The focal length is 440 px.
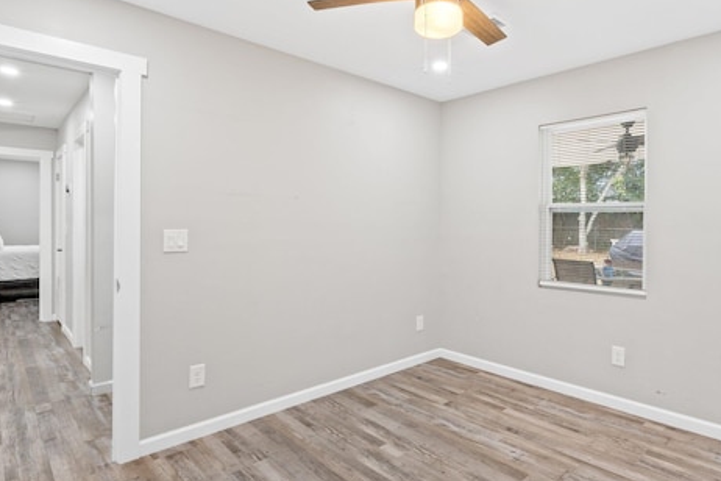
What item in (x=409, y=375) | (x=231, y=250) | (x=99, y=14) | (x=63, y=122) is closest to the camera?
(x=99, y=14)

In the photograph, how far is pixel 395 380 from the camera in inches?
147

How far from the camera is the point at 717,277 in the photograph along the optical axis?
2477 mm

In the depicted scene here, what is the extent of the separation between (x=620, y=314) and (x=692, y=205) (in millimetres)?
882

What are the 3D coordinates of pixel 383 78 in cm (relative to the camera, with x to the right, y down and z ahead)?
(20, -135, 361)

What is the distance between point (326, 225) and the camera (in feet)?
11.3

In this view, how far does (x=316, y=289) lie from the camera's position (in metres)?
3.40

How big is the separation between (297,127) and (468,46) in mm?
1337

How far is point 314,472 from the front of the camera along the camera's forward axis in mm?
2429

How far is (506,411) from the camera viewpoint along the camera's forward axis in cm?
304

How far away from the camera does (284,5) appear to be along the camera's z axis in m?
2.47

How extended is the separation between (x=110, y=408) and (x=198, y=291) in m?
1.29

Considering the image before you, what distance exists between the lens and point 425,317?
13.8 feet

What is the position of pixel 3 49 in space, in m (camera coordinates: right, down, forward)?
(-1.66, -0.91, 2.26)

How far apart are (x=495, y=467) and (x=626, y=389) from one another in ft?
4.15

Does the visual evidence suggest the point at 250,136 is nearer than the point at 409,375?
Yes

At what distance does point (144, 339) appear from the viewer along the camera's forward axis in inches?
105

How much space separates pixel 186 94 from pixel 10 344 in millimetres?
3921

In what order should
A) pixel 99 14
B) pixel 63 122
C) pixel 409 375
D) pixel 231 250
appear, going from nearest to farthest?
pixel 99 14, pixel 231 250, pixel 409 375, pixel 63 122

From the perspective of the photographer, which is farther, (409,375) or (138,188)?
(409,375)

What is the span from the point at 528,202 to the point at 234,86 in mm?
2368

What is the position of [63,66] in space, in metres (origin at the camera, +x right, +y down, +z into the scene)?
(-1.55, -0.92, 2.49)

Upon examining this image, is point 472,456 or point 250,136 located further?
point 250,136
